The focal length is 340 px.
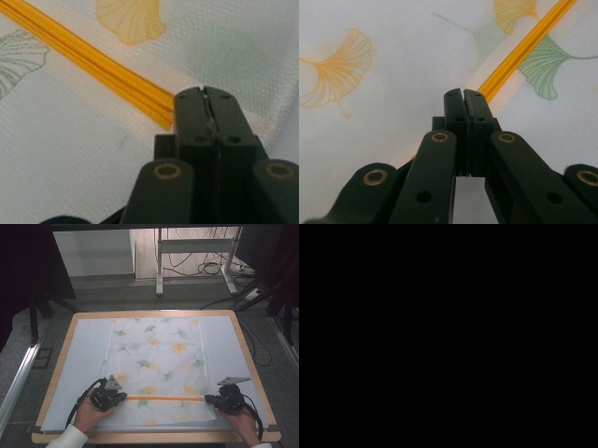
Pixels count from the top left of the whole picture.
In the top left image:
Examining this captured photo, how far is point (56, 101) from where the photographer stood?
0.391 ft

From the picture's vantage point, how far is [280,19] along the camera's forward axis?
0.098 m

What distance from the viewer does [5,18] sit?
148 mm

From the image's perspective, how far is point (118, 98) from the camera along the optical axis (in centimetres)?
11.0

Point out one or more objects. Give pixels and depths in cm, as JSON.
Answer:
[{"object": "zipper", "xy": [31, 18], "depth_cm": 14.2}]

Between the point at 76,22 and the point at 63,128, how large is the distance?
0.044 metres

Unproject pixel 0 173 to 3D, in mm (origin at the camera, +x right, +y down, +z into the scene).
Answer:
(-49, 20, 116)

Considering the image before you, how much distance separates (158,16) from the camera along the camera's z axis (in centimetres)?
11.7

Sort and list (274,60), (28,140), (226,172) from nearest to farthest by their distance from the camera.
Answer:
(226,172) < (274,60) < (28,140)

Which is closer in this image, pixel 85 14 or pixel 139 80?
pixel 139 80

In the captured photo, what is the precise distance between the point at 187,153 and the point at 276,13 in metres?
0.057

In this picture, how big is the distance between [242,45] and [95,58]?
0.051m

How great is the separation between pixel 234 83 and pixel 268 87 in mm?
10

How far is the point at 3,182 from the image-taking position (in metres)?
0.114

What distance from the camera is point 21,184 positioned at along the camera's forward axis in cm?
11.1

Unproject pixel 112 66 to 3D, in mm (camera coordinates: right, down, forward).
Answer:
(-12, -16, 115)

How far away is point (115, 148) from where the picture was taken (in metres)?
0.105

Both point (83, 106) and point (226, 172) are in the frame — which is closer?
point (226, 172)
